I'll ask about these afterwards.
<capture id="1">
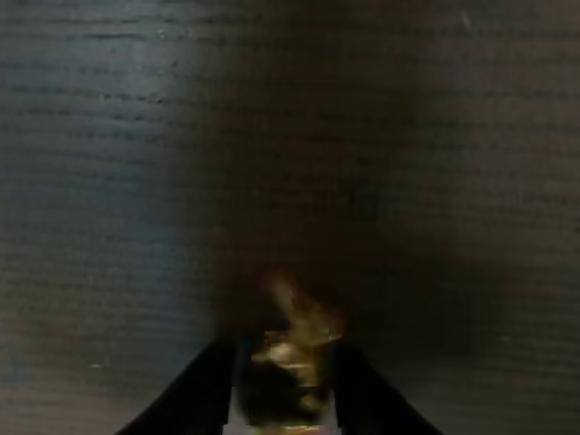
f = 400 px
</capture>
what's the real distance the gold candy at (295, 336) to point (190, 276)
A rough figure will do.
3 cm.
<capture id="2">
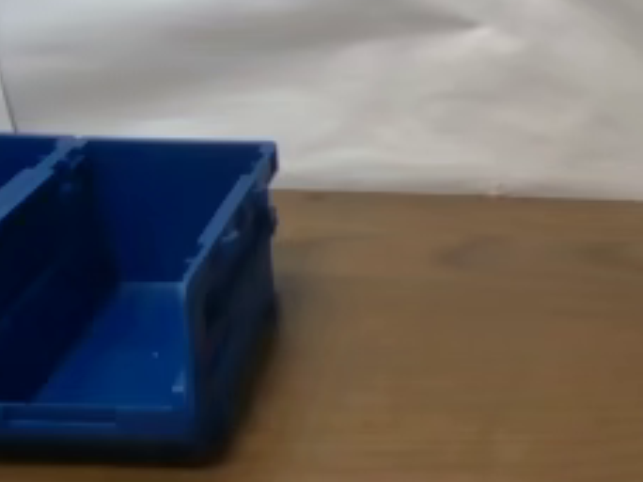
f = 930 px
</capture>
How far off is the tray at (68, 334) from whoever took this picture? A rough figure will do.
48 cm.
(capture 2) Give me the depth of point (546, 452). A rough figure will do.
38 cm.
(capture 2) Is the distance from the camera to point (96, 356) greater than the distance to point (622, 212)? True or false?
False.
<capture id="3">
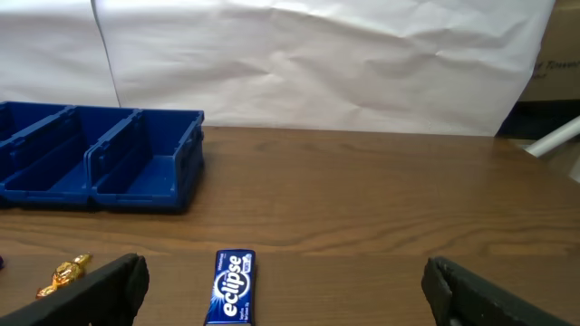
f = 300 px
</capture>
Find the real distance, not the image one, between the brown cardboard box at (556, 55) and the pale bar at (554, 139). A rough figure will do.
26 cm.
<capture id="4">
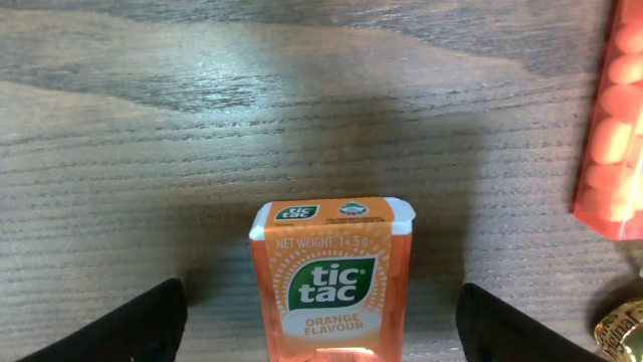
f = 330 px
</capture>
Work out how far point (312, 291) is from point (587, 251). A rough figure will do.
8 cm.
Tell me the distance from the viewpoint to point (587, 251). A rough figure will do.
9 cm.
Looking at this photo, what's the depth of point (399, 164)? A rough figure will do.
9 cm.
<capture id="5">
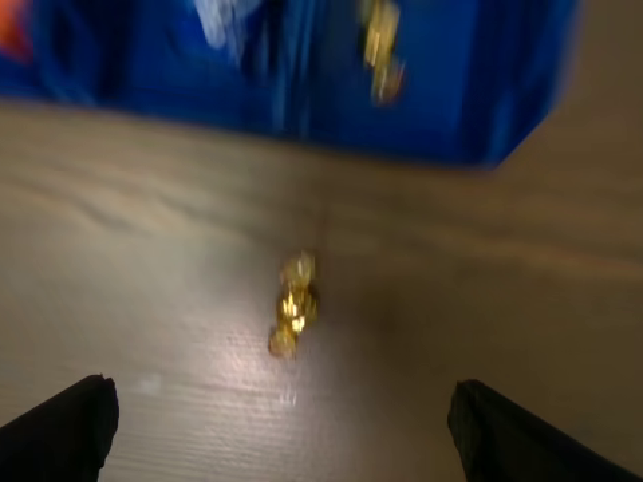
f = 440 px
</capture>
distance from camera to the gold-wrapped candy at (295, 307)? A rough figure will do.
25 cm.
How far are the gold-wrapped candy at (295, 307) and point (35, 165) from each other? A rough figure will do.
17 cm.
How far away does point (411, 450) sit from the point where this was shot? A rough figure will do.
26 cm.
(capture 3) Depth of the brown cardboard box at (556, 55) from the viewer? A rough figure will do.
63 cm.
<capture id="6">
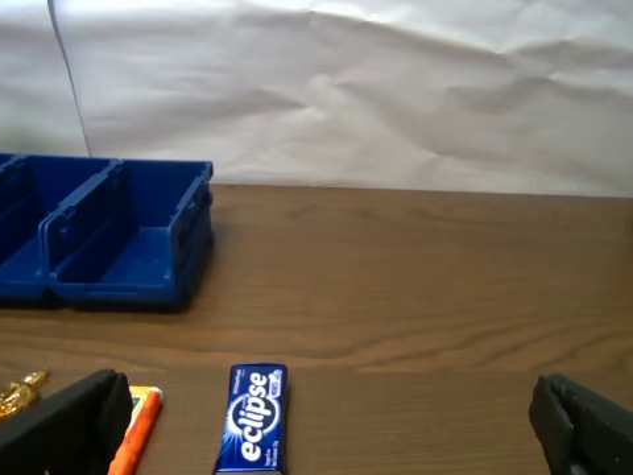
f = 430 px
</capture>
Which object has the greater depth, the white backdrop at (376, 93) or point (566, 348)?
The white backdrop at (376, 93).
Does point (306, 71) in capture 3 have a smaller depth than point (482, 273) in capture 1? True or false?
False.
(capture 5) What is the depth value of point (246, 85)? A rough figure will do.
25 cm.
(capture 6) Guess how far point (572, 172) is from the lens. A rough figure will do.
63 cm.
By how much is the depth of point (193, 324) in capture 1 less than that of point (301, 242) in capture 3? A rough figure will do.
25 cm.
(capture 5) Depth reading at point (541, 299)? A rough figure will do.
27 cm.
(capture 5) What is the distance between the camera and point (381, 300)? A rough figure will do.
26 cm.
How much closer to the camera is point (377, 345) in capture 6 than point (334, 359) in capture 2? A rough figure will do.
10 cm.
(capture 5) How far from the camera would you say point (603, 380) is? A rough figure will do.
27 cm.
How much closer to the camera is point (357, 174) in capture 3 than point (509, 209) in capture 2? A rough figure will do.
11 cm.
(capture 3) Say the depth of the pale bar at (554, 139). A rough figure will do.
78 cm.
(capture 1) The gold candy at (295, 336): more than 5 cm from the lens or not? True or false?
True.
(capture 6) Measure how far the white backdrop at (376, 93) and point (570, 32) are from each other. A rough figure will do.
25 cm.
